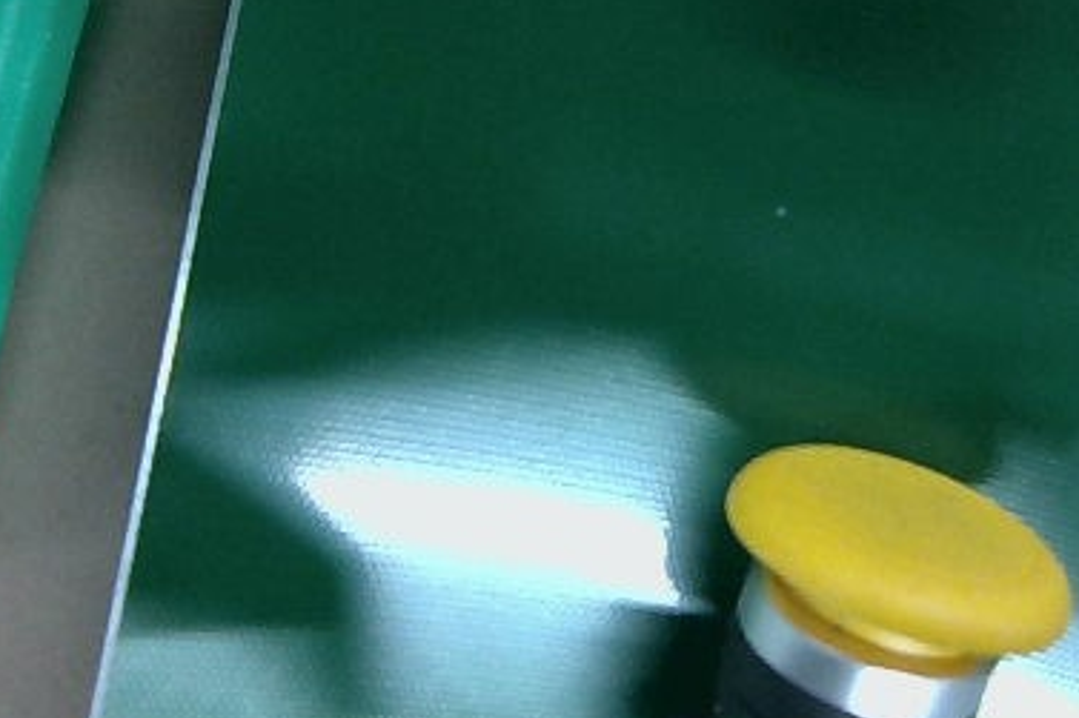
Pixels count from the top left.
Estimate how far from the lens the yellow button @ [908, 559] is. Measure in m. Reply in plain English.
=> The yellow button @ [908, 559] has a depth from the camera of 0.139m.
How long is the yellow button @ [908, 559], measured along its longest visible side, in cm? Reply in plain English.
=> The object referred to as the yellow button @ [908, 559] is roughly 3.8cm long.
